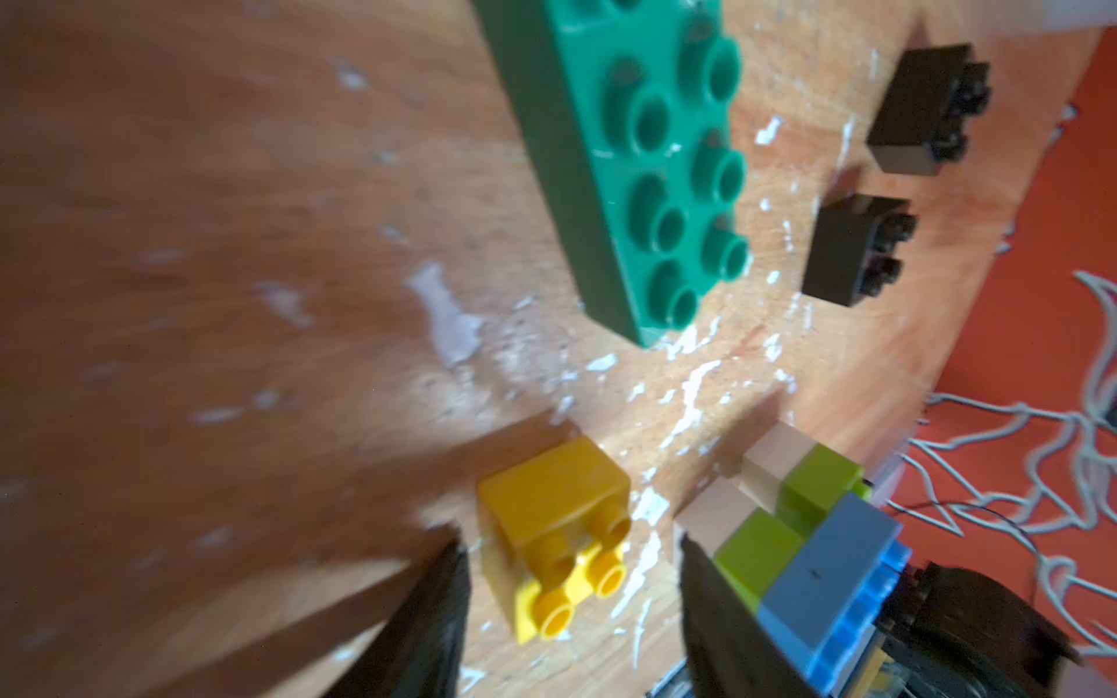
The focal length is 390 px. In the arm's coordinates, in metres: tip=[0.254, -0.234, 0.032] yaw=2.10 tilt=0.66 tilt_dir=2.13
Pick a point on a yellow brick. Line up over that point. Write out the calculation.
Yellow brick: pixel (559, 533)
Spot straight below the gripper: (565, 560)
Gap right in the image ≈ -0.005 m
Gap up in the image ≈ 0.017 m
Image right, in the arm's axes = (cos(yaw), sin(yaw)) = (cos(2.10), sin(2.10)) = (-0.505, 0.863)
Image up, in the arm's axes = (-sin(yaw), cos(yaw)) = (-0.863, -0.505)
Move = gap right × image right + gap up × image up = -0.005 × (-0.505, 0.863) + 0.017 × (-0.863, -0.505) = (-0.012, -0.013) m
New position = tip + move = (0.254, -0.234) + (-0.012, -0.013) = (0.242, -0.247) m
Distance to move = √((-0.012)² + (-0.013)²) = 0.018 m
Already lined up (within 0.02 m)? 0.018 < 0.02, so yes
